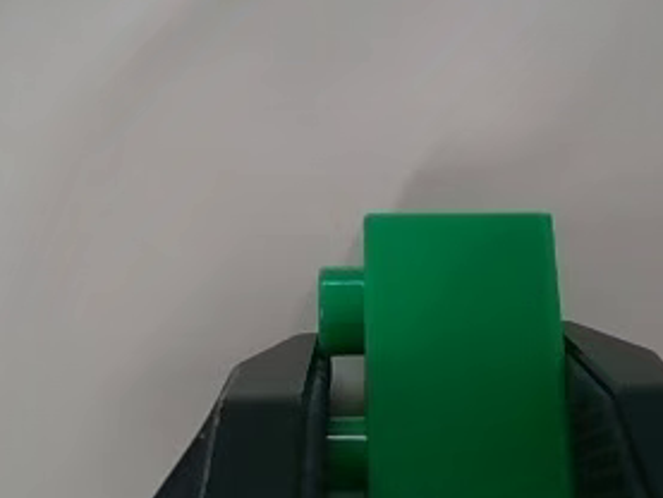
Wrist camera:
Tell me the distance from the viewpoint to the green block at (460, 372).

Close to 8 centimeters.

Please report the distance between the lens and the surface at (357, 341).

That's 9 centimeters.

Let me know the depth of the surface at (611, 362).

8 centimeters or so.

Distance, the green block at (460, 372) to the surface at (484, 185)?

Estimated: 5 centimeters.

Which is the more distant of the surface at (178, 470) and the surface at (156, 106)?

The surface at (156, 106) is the more distant one.

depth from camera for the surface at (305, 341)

Somewhere near 9 centimeters.

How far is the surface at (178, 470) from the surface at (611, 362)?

Roughly 4 centimeters in a straight line.

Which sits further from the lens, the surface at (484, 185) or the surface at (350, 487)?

The surface at (484, 185) lies farther out.

